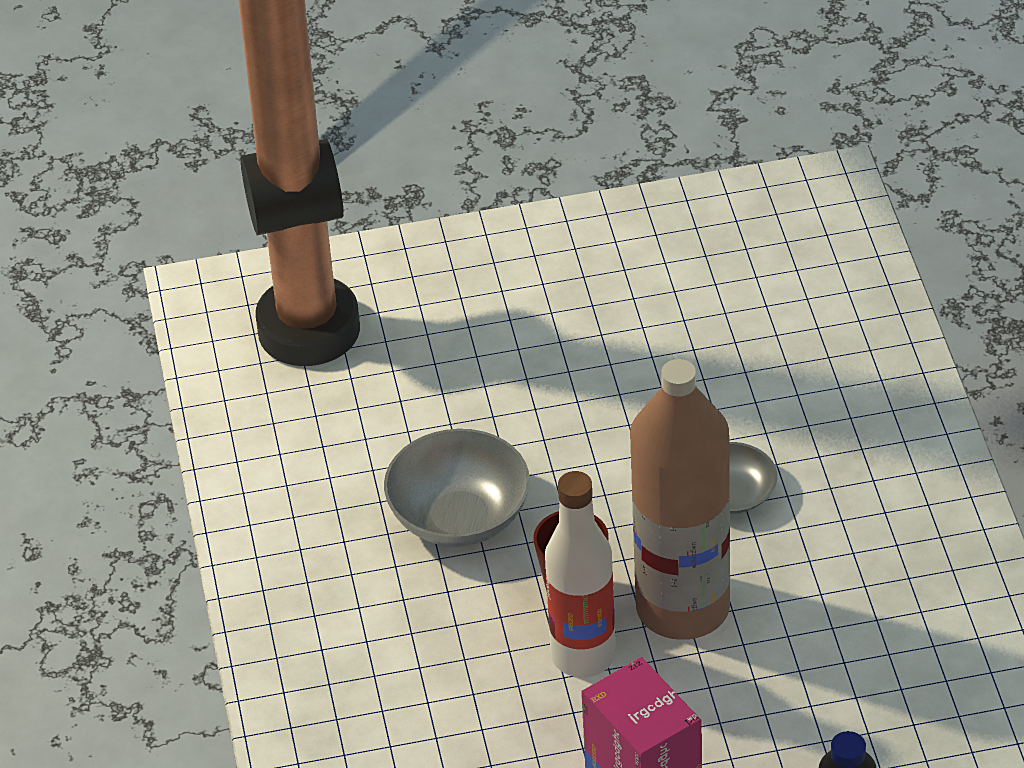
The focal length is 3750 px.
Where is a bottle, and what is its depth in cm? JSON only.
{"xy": [681, 508], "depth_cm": 332.6}
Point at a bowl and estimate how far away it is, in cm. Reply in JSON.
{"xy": [457, 486], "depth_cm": 359.6}
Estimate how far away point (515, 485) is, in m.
3.57
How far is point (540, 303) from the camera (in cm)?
377.0
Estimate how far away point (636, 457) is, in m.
3.31
